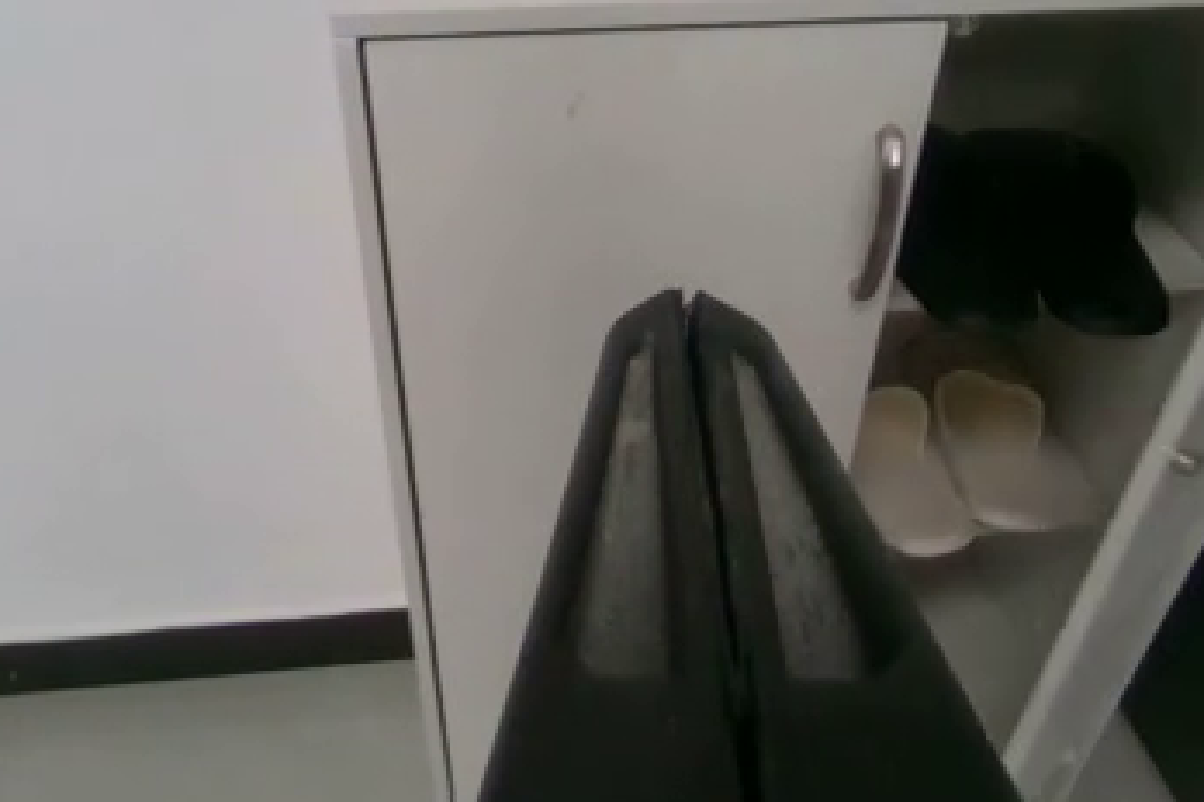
To be at the curved metal handle, must the white slipper go farther from the camera or closer to it?
Closer.
Tell me whether the white slipper needs to go down or up in the image to reach the curved metal handle.
Up.
